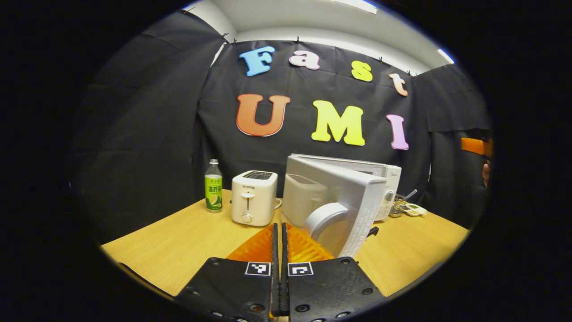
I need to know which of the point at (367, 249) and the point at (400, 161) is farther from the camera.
The point at (400, 161)
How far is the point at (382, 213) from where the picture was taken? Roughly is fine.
About 41 centimeters
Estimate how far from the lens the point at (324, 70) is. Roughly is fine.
About 77 centimeters
